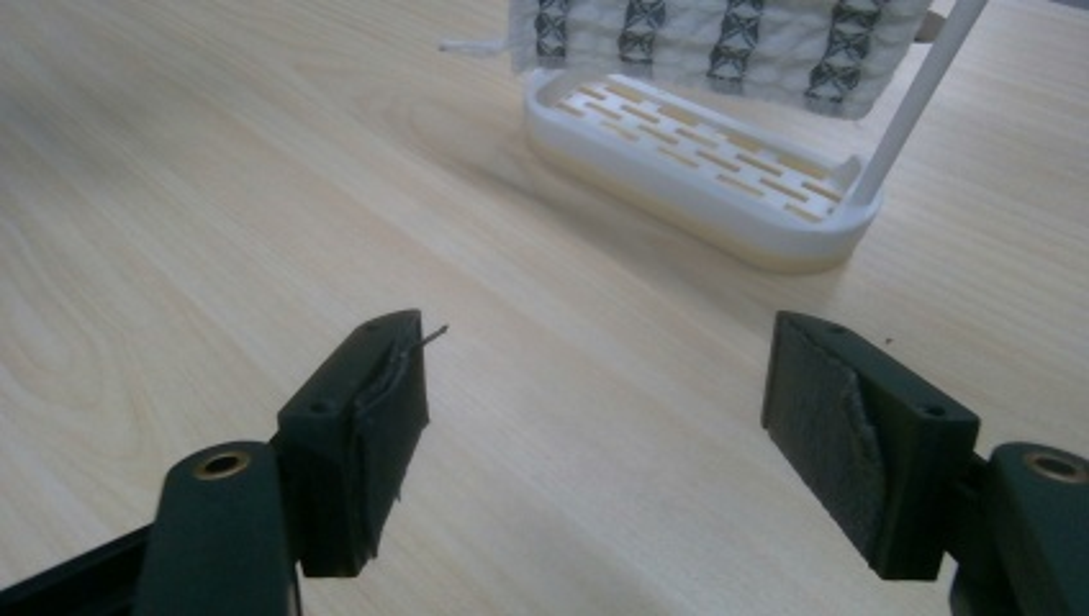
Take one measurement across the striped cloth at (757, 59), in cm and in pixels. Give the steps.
Actual size ≈ 13.4 cm
Edges: (512, 59), (900, 59)
Size in pixels = 900 − 512 = 388 px
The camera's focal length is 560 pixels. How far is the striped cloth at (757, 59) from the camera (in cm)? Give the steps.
Depth = focal length × actual size ÷ size in pixels = 560 × 13.4 ÷ 388 = 19.3 cm
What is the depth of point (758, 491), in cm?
17.7
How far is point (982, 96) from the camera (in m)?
0.300
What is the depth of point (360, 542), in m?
0.071
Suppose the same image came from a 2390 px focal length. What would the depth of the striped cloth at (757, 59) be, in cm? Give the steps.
Depth = focal length × actual size ÷ size in pixels = 2390 × 13.4 ÷ 388 = 82.5 cm
